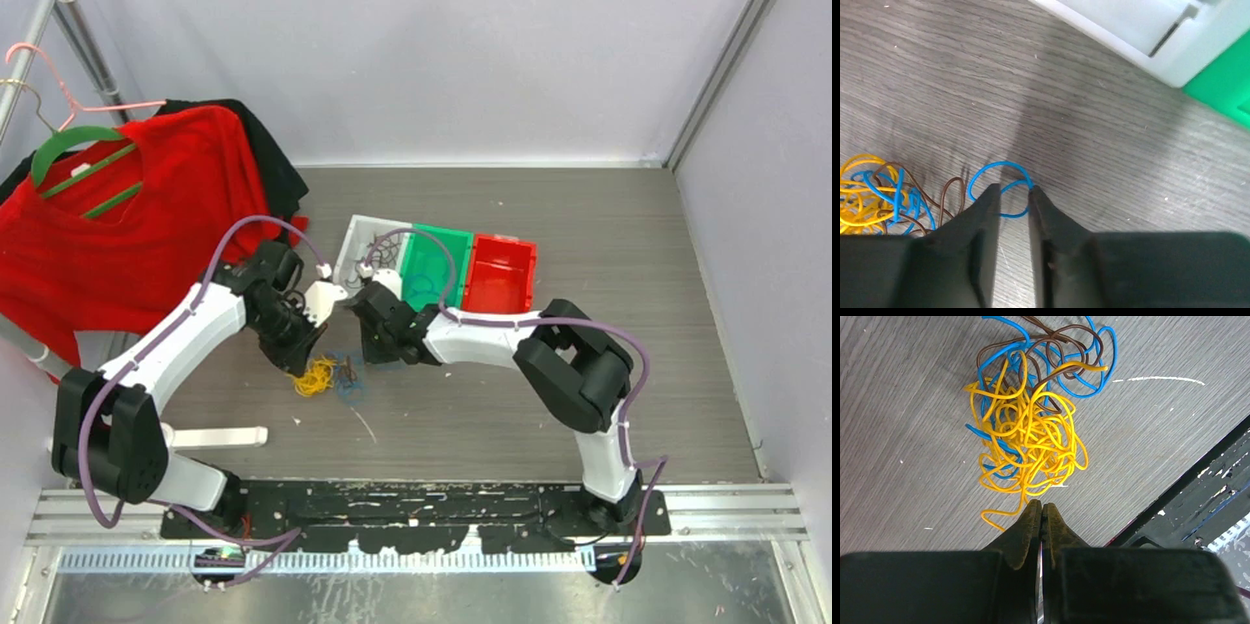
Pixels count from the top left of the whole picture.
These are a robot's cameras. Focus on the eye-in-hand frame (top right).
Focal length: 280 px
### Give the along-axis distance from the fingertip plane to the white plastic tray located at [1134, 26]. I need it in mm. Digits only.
10

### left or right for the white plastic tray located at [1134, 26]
right

